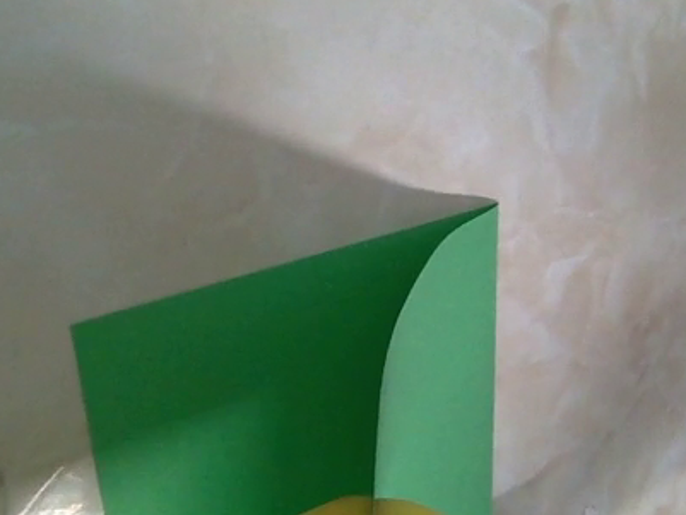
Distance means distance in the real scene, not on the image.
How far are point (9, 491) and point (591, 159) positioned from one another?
0.154 metres

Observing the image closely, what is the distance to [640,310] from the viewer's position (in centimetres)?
22.5

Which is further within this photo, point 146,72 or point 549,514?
point 549,514

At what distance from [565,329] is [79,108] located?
0.146m

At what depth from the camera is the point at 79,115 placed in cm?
8.7

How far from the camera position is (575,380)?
0.657ft

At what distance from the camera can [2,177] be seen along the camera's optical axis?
0.270 feet

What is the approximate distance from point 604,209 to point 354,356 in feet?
0.329

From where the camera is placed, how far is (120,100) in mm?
90

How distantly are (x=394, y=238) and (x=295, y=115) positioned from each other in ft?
0.111

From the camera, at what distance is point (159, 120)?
9.5cm

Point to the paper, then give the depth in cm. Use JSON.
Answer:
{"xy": [262, 387], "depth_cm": 11.6}

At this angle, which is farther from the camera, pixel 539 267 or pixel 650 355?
pixel 650 355

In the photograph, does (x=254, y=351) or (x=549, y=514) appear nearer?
(x=254, y=351)

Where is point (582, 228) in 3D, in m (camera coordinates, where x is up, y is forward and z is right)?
(0.008, 0.184, 0.066)

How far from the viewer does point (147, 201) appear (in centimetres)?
9.6

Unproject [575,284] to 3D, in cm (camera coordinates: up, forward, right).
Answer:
(-0.8, 18.8, 6.6)

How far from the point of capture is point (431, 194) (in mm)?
137
